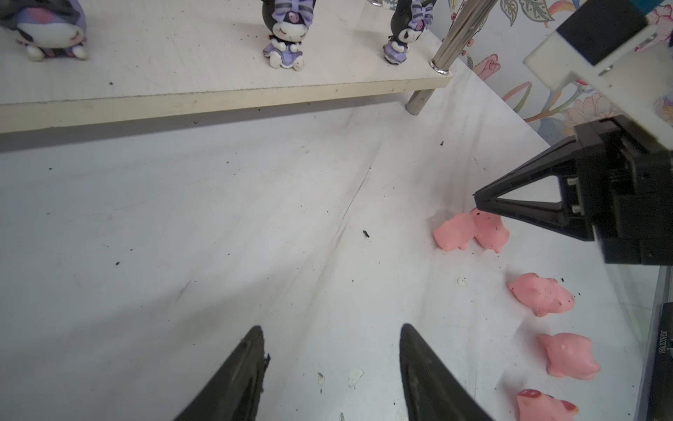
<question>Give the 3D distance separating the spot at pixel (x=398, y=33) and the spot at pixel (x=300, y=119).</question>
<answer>~135 mm</answer>
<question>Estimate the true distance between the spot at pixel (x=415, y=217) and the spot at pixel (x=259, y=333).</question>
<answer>~208 mm</answer>
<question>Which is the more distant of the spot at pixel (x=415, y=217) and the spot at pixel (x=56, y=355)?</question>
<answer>the spot at pixel (x=415, y=217)</answer>
